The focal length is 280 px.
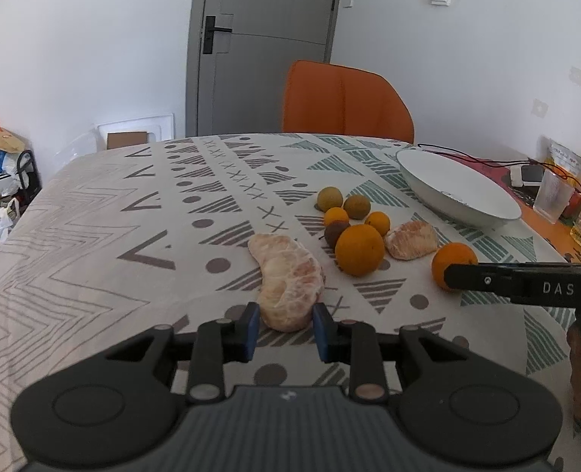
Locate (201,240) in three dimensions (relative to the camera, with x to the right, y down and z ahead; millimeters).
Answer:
(-71, 4, 216)

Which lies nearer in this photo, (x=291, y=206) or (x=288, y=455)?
(x=288, y=455)

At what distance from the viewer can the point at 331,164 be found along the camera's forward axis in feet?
1.274

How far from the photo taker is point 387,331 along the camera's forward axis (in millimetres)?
169

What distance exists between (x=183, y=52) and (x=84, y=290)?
1.546m

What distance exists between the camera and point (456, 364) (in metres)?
0.062

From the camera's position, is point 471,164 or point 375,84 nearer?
point 471,164

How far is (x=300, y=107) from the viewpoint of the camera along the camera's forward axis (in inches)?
26.72

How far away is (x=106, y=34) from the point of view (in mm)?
952

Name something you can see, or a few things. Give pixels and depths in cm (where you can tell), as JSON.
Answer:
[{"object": "plastic cup", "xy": [552, 198]}, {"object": "orange chair", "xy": [344, 100], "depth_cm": 79.4}, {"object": "peeled pomelo segment", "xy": [288, 277], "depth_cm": 16.6}]

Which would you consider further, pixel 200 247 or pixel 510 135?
pixel 510 135

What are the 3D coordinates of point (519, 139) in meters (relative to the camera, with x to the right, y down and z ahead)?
(0.761, -0.325, 0.665)

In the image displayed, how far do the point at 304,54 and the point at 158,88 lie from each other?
0.894m

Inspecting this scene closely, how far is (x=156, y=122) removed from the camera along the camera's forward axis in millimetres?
1365

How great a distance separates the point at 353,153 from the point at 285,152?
11.5cm

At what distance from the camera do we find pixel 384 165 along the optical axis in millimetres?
423

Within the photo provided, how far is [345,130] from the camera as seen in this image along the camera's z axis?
0.826 m

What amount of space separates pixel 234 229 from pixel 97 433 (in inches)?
7.94
